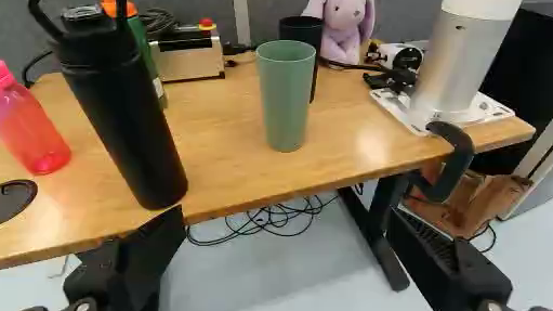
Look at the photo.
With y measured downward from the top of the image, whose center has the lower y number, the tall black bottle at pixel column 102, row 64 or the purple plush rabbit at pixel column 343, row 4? the purple plush rabbit
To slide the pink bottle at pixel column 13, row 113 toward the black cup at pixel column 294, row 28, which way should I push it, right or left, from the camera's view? right
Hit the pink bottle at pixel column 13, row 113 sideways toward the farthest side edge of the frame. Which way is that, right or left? right
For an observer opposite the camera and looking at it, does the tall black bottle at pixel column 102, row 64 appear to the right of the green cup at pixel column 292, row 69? yes
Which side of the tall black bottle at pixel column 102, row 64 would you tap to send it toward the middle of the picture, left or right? left
